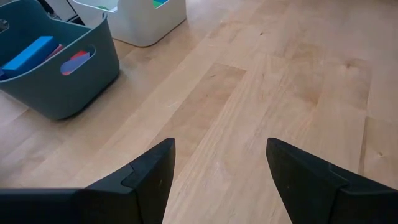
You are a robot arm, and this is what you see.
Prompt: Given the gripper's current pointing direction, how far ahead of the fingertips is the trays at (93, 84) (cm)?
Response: 15.4

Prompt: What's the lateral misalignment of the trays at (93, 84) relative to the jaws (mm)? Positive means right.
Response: -146

